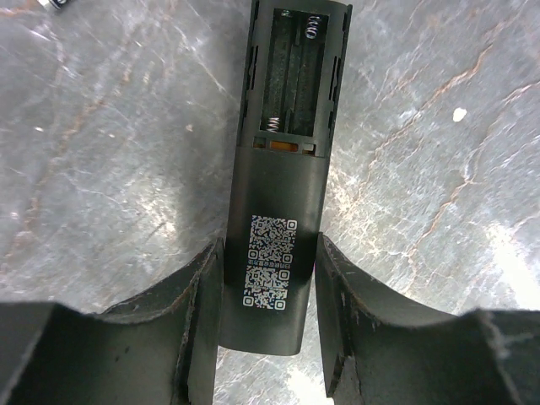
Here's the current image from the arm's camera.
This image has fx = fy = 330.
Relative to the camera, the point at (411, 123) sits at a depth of 17 centimetres.
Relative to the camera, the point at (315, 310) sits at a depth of 18 centimetres.
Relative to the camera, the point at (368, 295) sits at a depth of 8 centimetres.
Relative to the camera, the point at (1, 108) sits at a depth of 14 centimetres.
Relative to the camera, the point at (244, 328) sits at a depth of 14 centimetres.
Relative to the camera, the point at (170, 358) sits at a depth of 7 centimetres.
